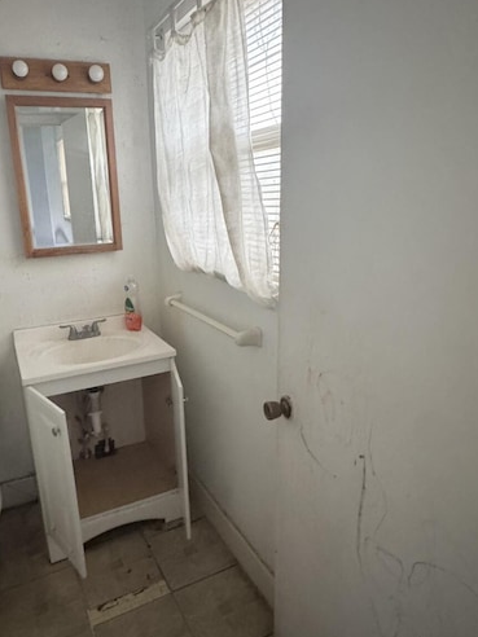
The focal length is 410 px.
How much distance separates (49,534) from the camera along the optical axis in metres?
1.62

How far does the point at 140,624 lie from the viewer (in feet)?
4.65

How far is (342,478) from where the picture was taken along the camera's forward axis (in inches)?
36.4

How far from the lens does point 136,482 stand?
189cm

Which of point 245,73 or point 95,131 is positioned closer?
point 245,73

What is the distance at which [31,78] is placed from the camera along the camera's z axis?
1.50 metres

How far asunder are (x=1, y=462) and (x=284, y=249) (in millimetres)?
1739

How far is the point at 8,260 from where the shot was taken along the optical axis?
1663mm

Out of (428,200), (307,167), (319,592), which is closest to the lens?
(428,200)

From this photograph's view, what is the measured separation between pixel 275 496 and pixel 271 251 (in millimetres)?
805

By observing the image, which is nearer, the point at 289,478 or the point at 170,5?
the point at 289,478

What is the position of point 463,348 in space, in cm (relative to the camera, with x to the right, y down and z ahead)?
(31, 4, 64)

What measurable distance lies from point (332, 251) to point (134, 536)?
5.18 feet

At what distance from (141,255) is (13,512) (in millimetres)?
1398

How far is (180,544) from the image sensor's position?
1.76m

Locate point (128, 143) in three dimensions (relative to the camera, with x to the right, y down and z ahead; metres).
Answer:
(-0.51, -0.81, 1.79)

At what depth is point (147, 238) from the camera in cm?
195

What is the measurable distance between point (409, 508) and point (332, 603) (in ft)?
1.46

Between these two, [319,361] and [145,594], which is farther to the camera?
[145,594]

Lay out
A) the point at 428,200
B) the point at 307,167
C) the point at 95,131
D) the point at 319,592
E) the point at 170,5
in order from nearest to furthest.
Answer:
1. the point at 428,200
2. the point at 307,167
3. the point at 319,592
4. the point at 170,5
5. the point at 95,131

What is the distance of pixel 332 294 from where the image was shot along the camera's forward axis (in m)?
0.86

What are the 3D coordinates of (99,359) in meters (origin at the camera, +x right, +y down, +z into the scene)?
(-0.64, 0.18, 1.78)

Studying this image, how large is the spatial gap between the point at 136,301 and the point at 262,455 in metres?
0.98
